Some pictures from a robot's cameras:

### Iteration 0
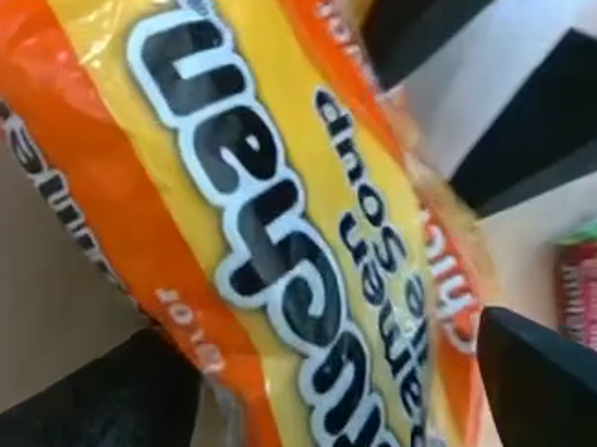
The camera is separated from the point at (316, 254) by 81 mm.

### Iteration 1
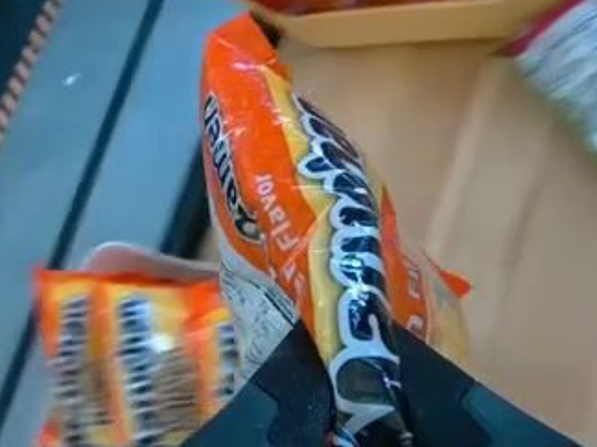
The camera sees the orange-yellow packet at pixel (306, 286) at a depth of 90 mm.
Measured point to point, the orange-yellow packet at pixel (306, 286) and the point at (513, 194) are 240 mm apart.
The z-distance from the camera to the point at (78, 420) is 258 mm.

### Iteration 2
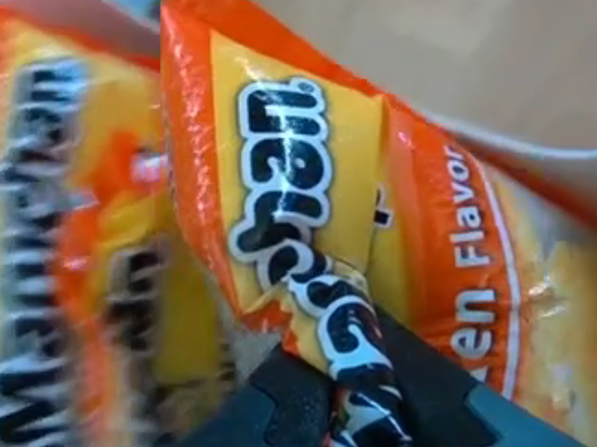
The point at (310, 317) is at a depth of 85 mm.
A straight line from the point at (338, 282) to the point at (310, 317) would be 8 mm long.
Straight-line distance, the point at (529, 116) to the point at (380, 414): 122 mm.

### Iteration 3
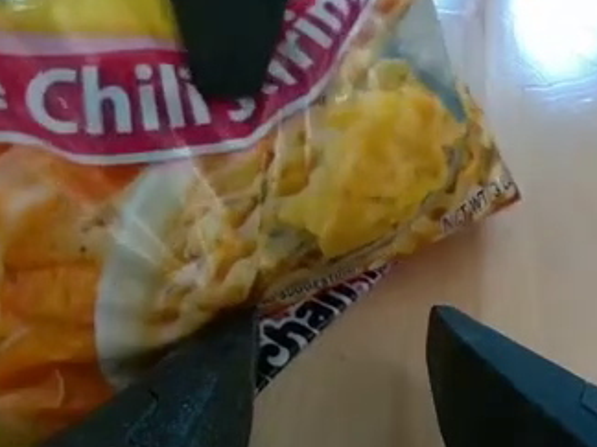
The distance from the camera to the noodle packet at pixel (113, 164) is 83 mm.
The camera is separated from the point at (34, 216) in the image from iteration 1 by 1766 mm.
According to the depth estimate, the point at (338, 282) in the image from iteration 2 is 90 mm from the camera.
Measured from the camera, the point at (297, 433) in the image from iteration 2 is 62 mm away.
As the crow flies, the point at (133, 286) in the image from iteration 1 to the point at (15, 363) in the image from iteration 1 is 1520 mm.
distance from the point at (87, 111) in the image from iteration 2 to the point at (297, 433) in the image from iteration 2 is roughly 93 mm
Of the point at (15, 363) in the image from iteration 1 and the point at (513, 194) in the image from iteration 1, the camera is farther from the point at (15, 363) in the image from iteration 1.
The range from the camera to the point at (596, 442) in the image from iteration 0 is 73 mm.
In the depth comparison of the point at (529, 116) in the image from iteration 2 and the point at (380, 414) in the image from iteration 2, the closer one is the point at (380, 414) in the image from iteration 2.
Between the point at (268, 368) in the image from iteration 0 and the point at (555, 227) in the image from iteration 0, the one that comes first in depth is the point at (268, 368) in the image from iteration 0.
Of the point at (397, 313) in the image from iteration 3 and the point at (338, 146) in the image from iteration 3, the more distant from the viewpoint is the point at (397, 313) in the image from iteration 3.
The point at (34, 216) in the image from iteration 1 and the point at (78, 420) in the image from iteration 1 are 1665 mm apart.
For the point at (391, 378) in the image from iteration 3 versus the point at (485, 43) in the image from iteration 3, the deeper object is the point at (485, 43) in the image from iteration 3.
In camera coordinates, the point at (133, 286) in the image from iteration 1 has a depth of 283 mm.
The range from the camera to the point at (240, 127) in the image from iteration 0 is 75 mm.
